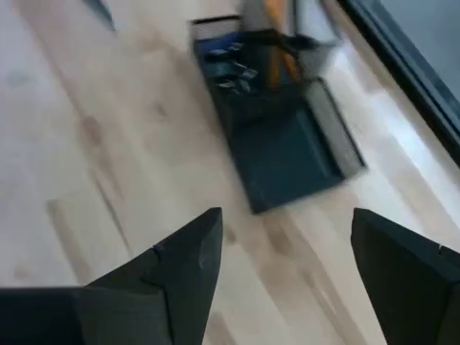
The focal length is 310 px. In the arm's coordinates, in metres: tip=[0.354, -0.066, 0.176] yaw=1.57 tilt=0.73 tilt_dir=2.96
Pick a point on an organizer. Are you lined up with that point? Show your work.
Organizer: pixel (280, 134)
Where the gripper would land if lowered vertically: (242, 264)
Gap right in the image ≈ 0.037 m
Gap up in the image ≈ 0.134 m
Image right, in the arm's axes = (cos(yaw), sin(yaw)) = (cos(1.57), sin(1.57)) = (0.001, 1.000)
Image up, in the arm's axes = (-sin(yaw), cos(yaw)) = (-1.000, 0.001)
Move = gap right * image right + gap up * image up = 0.037 * (0.001, 1.000) + 0.134 * (-1.000, 0.001) = (-0.134, 0.037) m
Target = tip + move = (0.354, -0.066) + (-0.134, 0.037) = (0.220, -0.029) m
Length of the move = sqrt((-0.134)^2 + 0.037^2) = 0.139 m
Lined up (within 0.02 m)? 0.139 >= 0.02, so no
